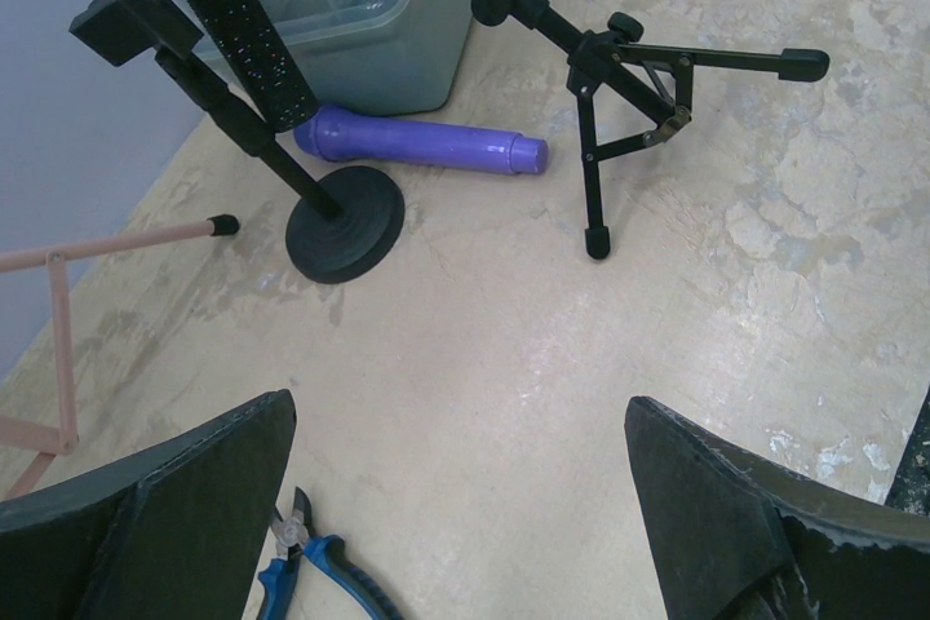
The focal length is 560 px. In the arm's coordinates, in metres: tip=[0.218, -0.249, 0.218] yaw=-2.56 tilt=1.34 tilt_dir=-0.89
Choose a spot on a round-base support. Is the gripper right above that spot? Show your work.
Round-base support: pixel (336, 248)
Going straight down, the gripper lands at: (602, 511)
Offset right in the picture: about -0.190 m
Offset up in the picture: about 0.206 m
Picture right, in the arm's axes = (cos(yaw), sin(yaw)) = (cos(-2.56), sin(-2.56)) = (-0.836, -0.549)
Picture up, in the arm's axes = (-sin(yaw), cos(yaw)) = (0.549, -0.836)
Move = offset right * picture right + offset up * picture up = -0.190 * (-0.836, -0.549) + 0.206 * (0.549, -0.836) = (0.272, -0.068) m
Target = tip + move = (0.218, -0.249) + (0.272, -0.068) = (0.490, -0.317) m
Length of the move = sqrt(0.272^2 + (-0.068)^2) = 0.280 m
Lined up (within 0.02 m)? 0.280 >= 0.02, so no
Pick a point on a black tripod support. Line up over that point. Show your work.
Black tripod support: pixel (606, 51)
Going straight down, the gripper lands at: (602, 511)
Offset right in the picture: about 0.045 m
Offset up in the picture: about 0.232 m
Picture right, in the arm's axes = (cos(yaw), sin(yaw)) = (cos(-2.56), sin(-2.56)) = (-0.836, -0.549)
Picture up, in the arm's axes = (-sin(yaw), cos(yaw)) = (0.549, -0.836)
Move = offset right * picture right + offset up * picture up = 0.045 * (-0.836, -0.549) + 0.232 * (0.549, -0.836) = (0.090, -0.219) m
Target = tip + move = (0.218, -0.249) + (0.090, -0.219) = (0.308, -0.468) m
Length of the move = sqrt(0.090^2 + (-0.219)^2) = 0.237 m
Lined up before moving (within 0.02 m)? 0.237 >= 0.02, so no
